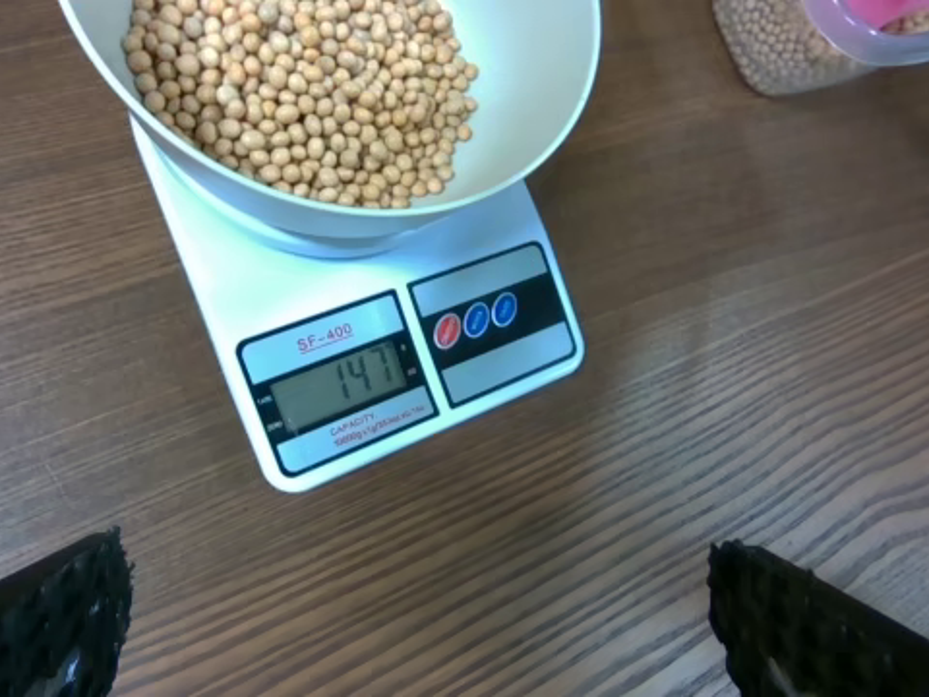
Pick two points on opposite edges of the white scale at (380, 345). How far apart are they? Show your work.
Real size ≈ 14.9 cm
Opposite edges: (203, 314), (525, 191)
Apparent size = √((525 - 203)² + (314 - 191)²) = 345 px
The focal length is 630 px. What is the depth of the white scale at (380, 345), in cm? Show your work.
Distance from the camera = focal length · real size / apparent size = 630 · 14.9 / 345 = 27.2 cm
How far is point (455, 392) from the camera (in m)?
0.267
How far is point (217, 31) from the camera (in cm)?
21.5
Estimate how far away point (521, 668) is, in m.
0.270
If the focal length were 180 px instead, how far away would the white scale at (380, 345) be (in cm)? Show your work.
Distance from the camera = focal length · real size / apparent size = 180 · 14.9 / 345 = 7.8 cm
